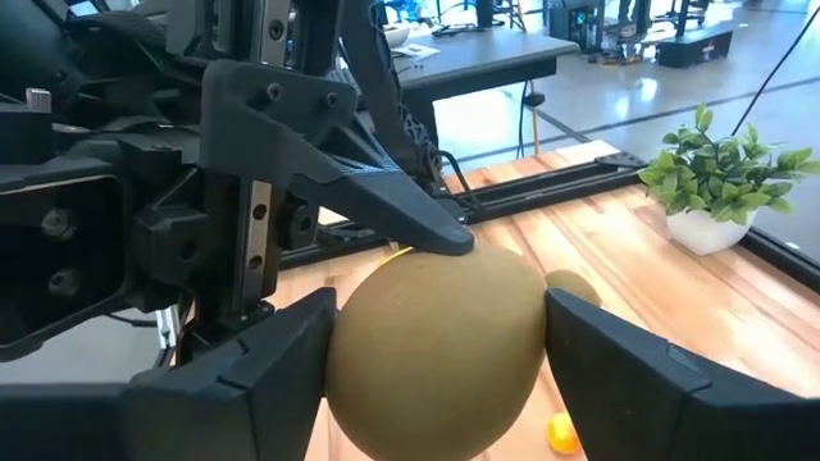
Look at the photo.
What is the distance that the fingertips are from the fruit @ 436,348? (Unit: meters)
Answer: 0.023 m
